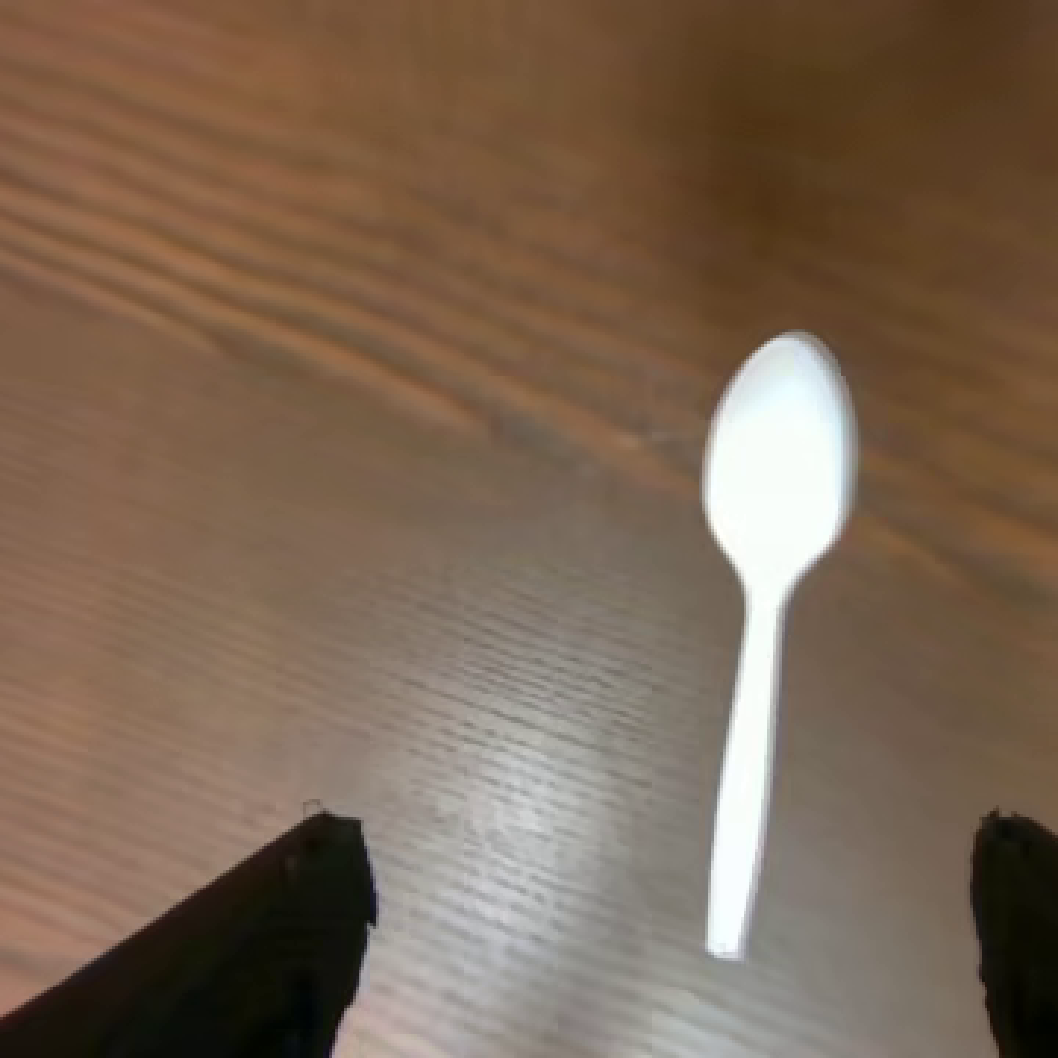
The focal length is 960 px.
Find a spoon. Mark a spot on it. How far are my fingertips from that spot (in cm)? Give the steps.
Where the fingertips would meet: pixel (650, 869), depth ~ 9.5 cm
Spoon: pixel (780, 451), depth ~ 24.8 cm
Forward = object depth - fingertip depth = 24.8 - 9.5 = 15.3 cm
Right of the fingertips ~ 3.2 cm
Down from the fingertips ~ -5.4 cm
Straight-line distance = sqrt(forward**2 + right**2 + down**2) = sqrt(15.3**2 + 3.2**2 + (-5.4)**2) = 16.5 cm
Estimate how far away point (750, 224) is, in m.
0.25
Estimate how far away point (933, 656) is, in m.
0.26
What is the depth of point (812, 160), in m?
0.25
